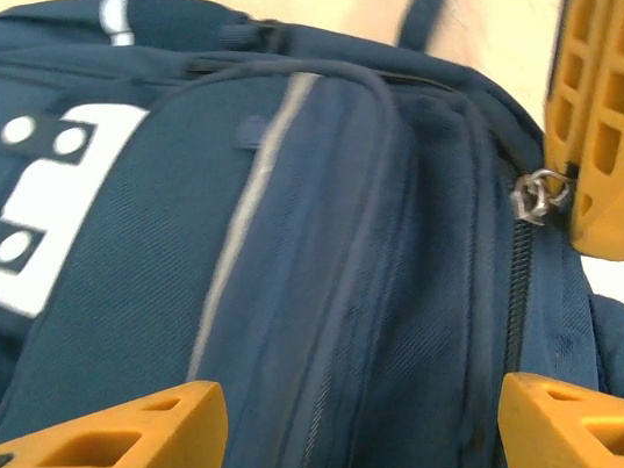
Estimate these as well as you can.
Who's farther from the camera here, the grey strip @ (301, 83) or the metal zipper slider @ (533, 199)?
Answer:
The grey strip
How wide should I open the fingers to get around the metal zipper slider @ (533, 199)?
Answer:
~12 millimeters
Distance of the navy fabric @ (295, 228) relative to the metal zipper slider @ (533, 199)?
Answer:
~71 millimeters
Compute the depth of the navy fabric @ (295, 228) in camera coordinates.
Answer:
~145 millimeters
